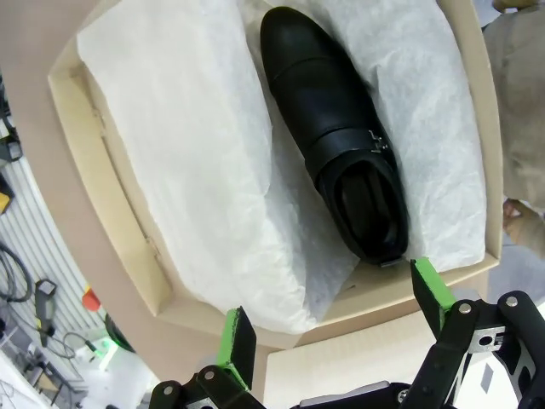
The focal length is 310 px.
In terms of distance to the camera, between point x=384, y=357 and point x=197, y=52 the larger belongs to point x=384, y=357.
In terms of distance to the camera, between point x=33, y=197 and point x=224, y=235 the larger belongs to point x=33, y=197.
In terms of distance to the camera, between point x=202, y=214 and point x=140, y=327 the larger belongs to point x=140, y=327.
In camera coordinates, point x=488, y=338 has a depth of 9cm.
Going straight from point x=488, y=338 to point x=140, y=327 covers 48cm.
